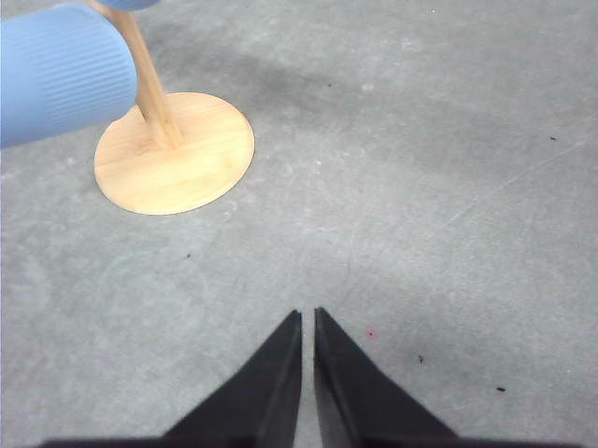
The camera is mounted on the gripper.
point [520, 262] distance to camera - 33.0 centimeters.
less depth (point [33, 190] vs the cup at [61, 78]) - The cup at [61, 78].
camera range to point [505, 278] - 32.4 centimeters.
